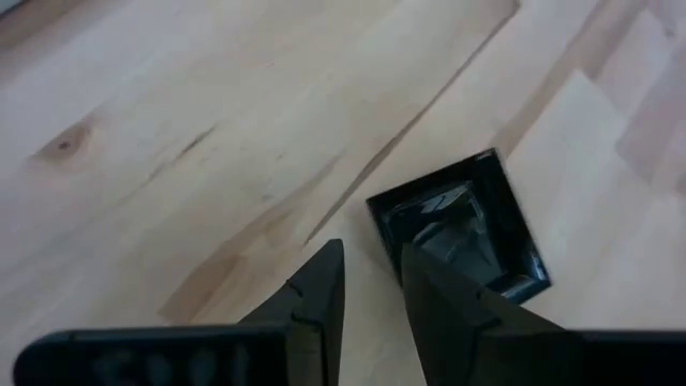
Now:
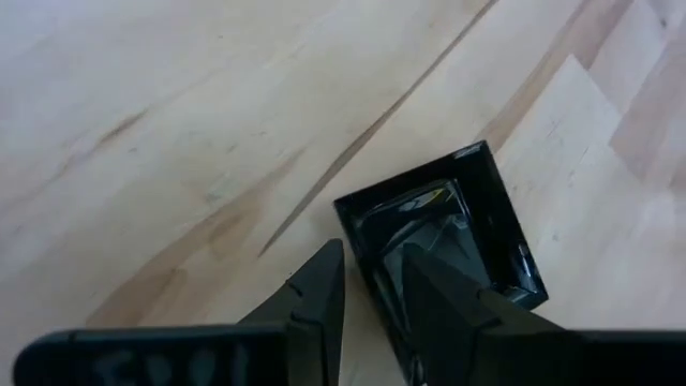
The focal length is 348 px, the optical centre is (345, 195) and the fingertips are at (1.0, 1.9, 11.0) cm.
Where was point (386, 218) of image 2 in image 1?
[412, 214]
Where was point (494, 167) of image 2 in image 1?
[502, 173]
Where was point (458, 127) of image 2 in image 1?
[473, 135]
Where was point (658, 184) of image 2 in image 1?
[663, 185]
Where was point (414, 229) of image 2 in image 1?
[438, 225]
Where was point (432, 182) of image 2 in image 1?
[449, 184]
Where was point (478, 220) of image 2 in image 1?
[490, 218]
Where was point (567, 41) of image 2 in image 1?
[573, 55]
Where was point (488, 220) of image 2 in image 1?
[498, 219]
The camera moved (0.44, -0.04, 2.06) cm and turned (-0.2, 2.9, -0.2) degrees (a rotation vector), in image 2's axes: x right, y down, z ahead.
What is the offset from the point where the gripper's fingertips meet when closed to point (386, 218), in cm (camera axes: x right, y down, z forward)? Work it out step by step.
In image 1: (412, 214)
Lens distortion: small
Without the rotation = (412, 214) rotated by (0.2, -2.9, 0.2) degrees = (394, 213)
Parallax in x = 394 - 386 = 8 px, too small to triangulate
Depth by eye: about 10.6 cm
Right of the camera = (x - centre x) * depth / focal length = (386 - 345) * 10.6 / 348 = 1.2 cm
Down from the camera = (y - centre y) * depth / focal length = (218 - 195) * 10.6 / 348 = 0.7 cm
From the fingertips = (right, down, depth) - fingertips = (1.2, 0.7, 10.6) - (1.0, 1.9, 11.0) = (0.2, -1.2, -0.4) cm
Is that point where the fingertips would close? maybe
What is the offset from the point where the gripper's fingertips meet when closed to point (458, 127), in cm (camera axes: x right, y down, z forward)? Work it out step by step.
In image 1: (473, 135)
Lens distortion: small
Without the rotation = (473, 135) rotated by (0.2, -2.9, 0.2) degrees = (454, 135)
Parallax in y = 135 - 127 = 8 px, too small to triangulate
Depth by eye: about 13.2 cm
Right of the camera = (x - centre x) * depth / focal length = (458 - 345) * 13.2 / 348 = 4.3 cm
Down from the camera = (y - centre y) * depth / focal length = (127 - 195) * 13.2 / 348 = -2.6 cm
From the fingertips = (right, down, depth) - fingertips = (4.3, -2.6, 13.2) - (1.0, 1.9, 11.0) = (3.3, -4.5, 2.2) cm
Is that point where the fingertips would close? no
